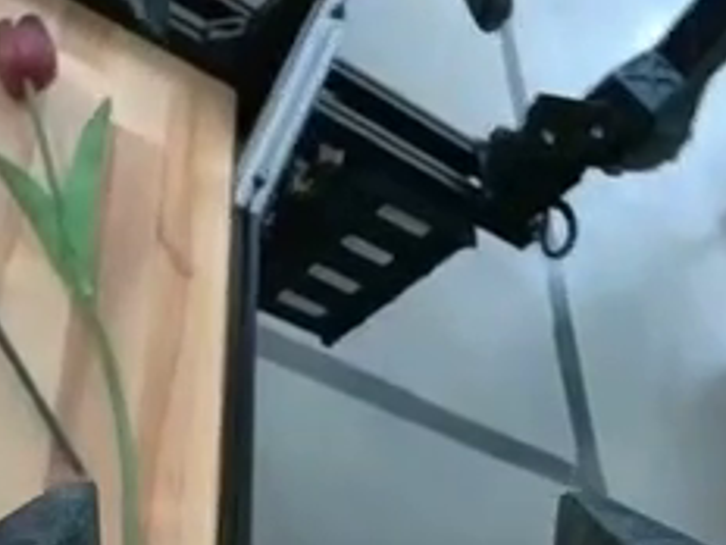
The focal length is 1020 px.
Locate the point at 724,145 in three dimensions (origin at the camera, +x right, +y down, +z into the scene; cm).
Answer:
(138.5, -48.0, 416.6)

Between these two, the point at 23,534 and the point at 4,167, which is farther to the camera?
the point at 4,167

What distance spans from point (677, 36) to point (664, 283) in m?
2.560

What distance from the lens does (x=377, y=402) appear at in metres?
1.999

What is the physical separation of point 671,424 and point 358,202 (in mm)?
2169

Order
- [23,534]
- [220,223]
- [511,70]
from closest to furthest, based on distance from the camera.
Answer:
1. [23,534]
2. [220,223]
3. [511,70]

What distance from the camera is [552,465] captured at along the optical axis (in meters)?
2.293

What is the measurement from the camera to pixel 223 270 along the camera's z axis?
606 mm

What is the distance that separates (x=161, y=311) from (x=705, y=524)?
2.336 meters

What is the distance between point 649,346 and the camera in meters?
2.899

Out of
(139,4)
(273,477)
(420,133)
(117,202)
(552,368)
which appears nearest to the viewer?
(139,4)

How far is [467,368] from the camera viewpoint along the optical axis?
2.276m

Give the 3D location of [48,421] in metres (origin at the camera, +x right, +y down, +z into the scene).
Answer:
(-0.150, 0.071, 0.466)

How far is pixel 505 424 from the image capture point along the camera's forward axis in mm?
2256

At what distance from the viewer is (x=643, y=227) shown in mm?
3309

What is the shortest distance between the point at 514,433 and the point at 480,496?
239 millimetres

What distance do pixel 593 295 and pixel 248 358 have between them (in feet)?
7.781

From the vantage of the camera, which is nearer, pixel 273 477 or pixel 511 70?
pixel 273 477

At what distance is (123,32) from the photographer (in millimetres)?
666

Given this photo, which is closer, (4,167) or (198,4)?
(4,167)

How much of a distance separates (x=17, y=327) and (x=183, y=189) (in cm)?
16.8

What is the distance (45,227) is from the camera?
0.525 m

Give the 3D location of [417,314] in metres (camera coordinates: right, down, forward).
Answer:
(0.113, 0.096, 2.255)
